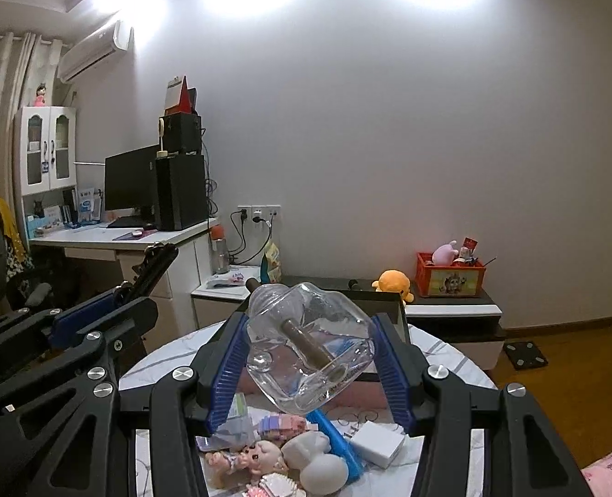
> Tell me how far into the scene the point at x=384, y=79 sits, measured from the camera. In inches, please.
47.4 inches.
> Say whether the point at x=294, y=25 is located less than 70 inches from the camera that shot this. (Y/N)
Y.
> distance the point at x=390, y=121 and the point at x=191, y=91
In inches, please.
41.2 inches.
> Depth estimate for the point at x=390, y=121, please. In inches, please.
49.6 inches.
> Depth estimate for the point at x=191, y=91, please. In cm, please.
124.3 centimeters.
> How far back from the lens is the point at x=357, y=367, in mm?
92 millimeters.
